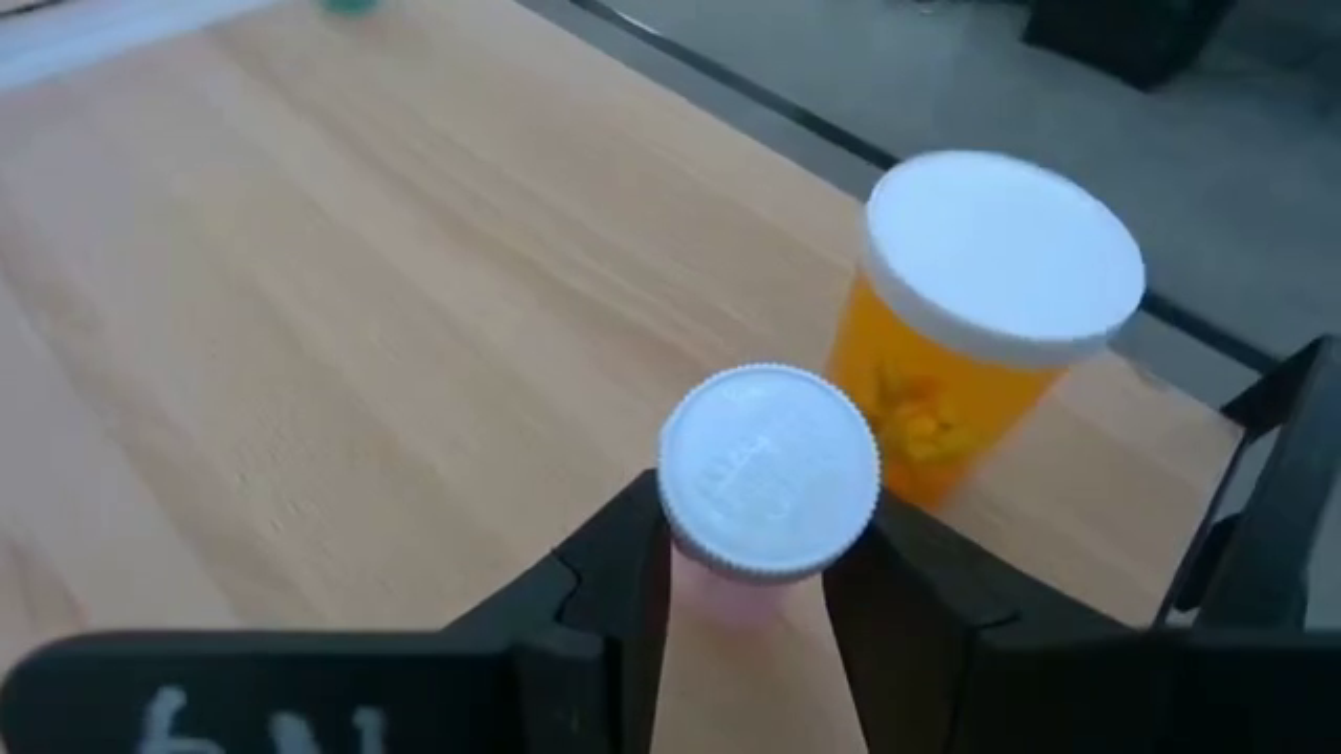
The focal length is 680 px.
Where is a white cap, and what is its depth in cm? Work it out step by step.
Location: (1002, 264)
Edge pixels: (868, 207), (1131, 312)
Size in the image = sqrt((1131 - 868)^2 + (312 - 207)^2) = 283 px
Actual size: about 4.2 cm
Depth = focal length * actual size / size in the image = 680 * 4.2 / 283 = 10.1 cm
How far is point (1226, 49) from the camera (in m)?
2.244
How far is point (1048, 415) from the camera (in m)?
0.168
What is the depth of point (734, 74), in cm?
201.7
